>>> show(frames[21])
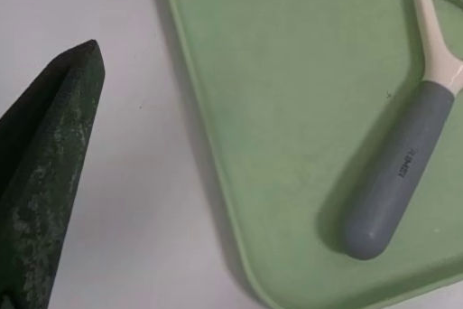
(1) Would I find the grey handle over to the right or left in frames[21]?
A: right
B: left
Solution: A: right
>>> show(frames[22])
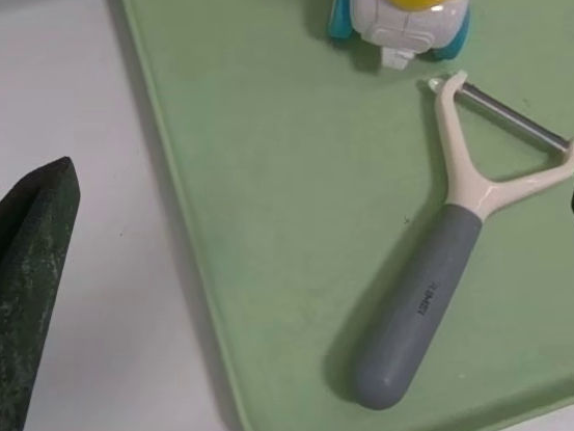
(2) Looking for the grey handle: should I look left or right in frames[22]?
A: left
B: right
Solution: B: right
